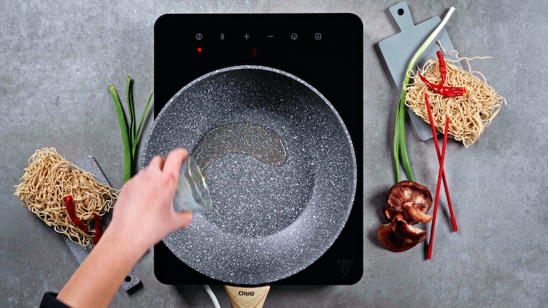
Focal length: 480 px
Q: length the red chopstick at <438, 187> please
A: 204 mm.
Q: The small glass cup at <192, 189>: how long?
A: 70 mm.
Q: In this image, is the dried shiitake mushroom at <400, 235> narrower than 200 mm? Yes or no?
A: Yes.
